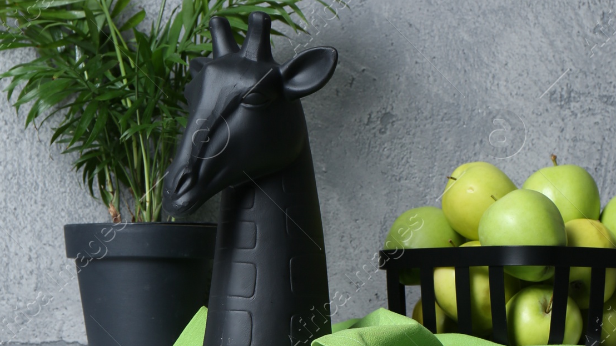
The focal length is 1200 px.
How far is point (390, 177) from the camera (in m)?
1.31
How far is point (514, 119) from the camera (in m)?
1.31
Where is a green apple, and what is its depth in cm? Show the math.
Pixel: (523, 227)
Edge pixels: (502, 199), (552, 270)
Span in pixels = √((552 - 502)² + (270 - 199)²) = 87 px
True span ≈ 7.3 cm
Distance from the camera = focal length · true span / span in pixels = 1200 · 7.3 / 87 = 100.7 cm
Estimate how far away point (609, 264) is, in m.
1.00
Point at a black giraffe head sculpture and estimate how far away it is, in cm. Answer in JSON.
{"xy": [255, 197], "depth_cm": 101.2}
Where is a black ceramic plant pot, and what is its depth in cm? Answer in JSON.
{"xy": [139, 285], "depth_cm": 111.5}
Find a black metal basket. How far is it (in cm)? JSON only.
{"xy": [561, 285], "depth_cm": 98.2}
